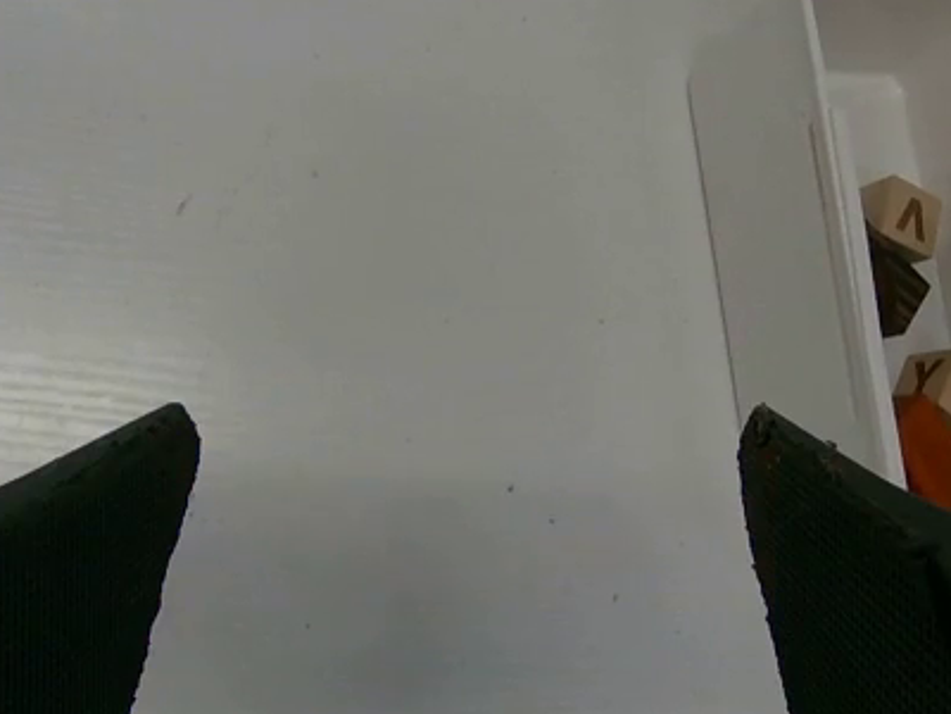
How far in the gripper's pointing direction does the block at x=904, y=213 lie beyond the fingertips?
[A] 218mm
[B] 340mm
A
what's the side-to-side gap from the fingers to the block at x=904, y=213
[A] 185mm to the left
[B] 185mm to the right
B
